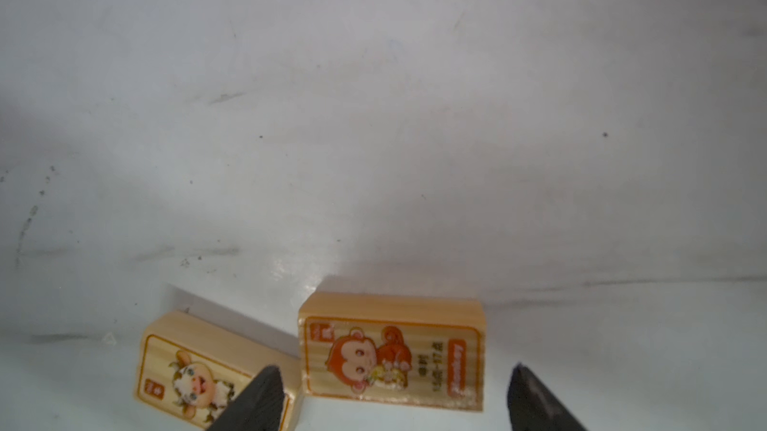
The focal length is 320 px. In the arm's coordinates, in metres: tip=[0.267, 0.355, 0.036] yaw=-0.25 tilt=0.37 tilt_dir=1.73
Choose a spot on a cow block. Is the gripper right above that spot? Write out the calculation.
Cow block: at (194, 376)
Going straight down, the gripper lands at: (393, 363)
Offset right in the image ≈ -0.071 m
Offset up in the image ≈ -0.011 m
Image right, in the arm's axes = (cos(yaw), sin(yaw)) = (cos(-0.25), sin(-0.25)) = (0.969, -0.247)
Image up, in the arm's axes = (-sin(yaw), cos(yaw)) = (0.247, 0.969)
Move = offset right × image right + offset up × image up = -0.071 × (0.969, -0.247) + (-0.011) × (0.247, 0.969) = (-0.072, 0.007) m
Target = tip + move = (0.267, 0.355) + (-0.072, 0.007) = (0.195, 0.362) m
Length of the move = √((-0.072)² + 0.007²) = 0.072 m
Lined up (within 0.02 m)? 0.072 ≥ 0.02, so no
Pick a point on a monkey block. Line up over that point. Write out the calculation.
Monkey block: at (393, 351)
Going straight down, the gripper lands at: (393, 363)
Offset right in the image ≈ 0.000 m
Offset up in the image ≈ 0.004 m
Image right, in the arm's axes = (cos(yaw), sin(yaw)) = (cos(-0.25), sin(-0.25)) = (0.969, -0.247)
Image up, in the arm's axes = (-sin(yaw), cos(yaw)) = (0.247, 0.969)
Move = offset right × image right + offset up × image up = 0.000 × (0.969, -0.247) + 0.004 × (0.247, 0.969) = (0.001, 0.004) m
Target = tip + move = (0.267, 0.355) + (0.001, 0.004) = (0.268, 0.359) m
Length of the move = √(0.001² + 0.004²) = 0.004 m
Lined up already (within 0.02 m)? 0.004 < 0.02, so yes
